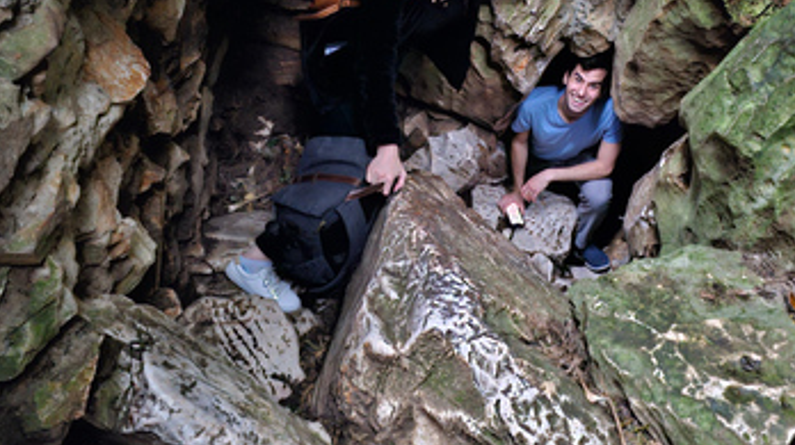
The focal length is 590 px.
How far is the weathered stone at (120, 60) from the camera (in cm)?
230.9
